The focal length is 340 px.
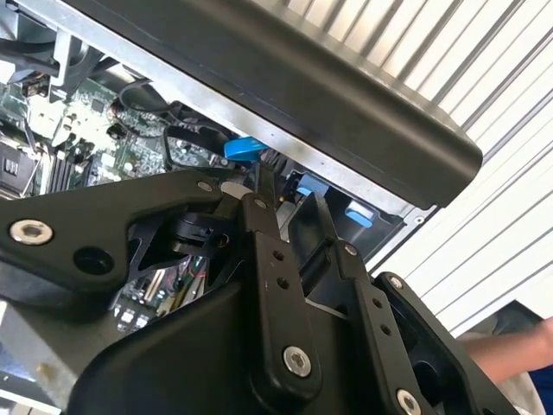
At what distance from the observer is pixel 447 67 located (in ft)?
0.94

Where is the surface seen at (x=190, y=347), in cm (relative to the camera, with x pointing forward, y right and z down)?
(6.5, -1.6, 2.7)

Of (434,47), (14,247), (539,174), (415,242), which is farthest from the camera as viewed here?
(415,242)

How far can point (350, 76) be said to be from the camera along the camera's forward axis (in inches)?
6.04

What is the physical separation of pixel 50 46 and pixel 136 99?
9.0cm

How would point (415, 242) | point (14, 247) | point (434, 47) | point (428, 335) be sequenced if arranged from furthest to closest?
point (415, 242) → point (434, 47) → point (428, 335) → point (14, 247)

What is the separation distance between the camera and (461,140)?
166 mm

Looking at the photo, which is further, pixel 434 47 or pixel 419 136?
pixel 434 47

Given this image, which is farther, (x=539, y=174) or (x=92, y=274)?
(x=539, y=174)

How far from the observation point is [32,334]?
0.06m

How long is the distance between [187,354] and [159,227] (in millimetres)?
46

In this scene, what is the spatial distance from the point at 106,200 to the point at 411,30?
0.28m

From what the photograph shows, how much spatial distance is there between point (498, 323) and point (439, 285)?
379mm

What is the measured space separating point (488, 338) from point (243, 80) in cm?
67.9

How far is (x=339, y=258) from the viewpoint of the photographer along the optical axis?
0.12m

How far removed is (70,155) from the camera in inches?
13.82

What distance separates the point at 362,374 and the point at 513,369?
66.5 cm

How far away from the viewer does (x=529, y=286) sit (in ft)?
1.34

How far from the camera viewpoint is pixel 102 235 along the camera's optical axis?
7.4cm

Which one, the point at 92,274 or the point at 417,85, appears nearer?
the point at 92,274

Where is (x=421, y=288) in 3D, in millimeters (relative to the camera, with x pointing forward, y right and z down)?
(427, 183, 103)

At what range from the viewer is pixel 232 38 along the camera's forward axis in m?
0.14

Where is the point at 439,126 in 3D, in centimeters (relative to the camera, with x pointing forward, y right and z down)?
(16.3, 7.9, -3.8)
